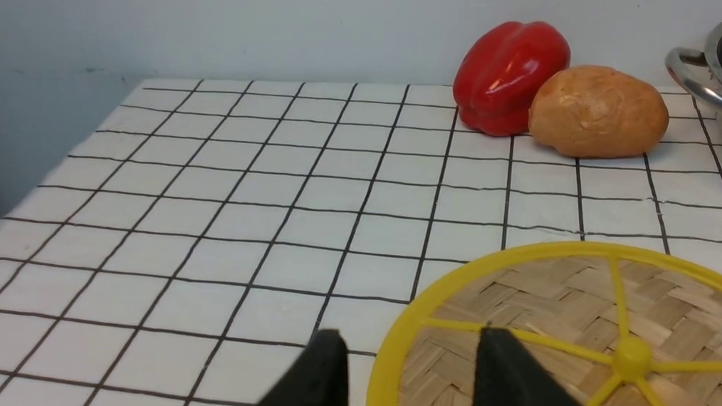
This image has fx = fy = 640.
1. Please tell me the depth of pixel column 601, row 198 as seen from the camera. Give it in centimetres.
about 42.6cm
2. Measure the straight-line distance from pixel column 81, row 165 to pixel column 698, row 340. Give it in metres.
about 0.443m
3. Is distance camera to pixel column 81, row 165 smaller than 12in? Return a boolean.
false
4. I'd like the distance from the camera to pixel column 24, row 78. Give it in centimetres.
about 67.2cm
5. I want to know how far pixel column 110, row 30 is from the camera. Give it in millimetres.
about 622mm
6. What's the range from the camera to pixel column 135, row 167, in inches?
about 19.8in
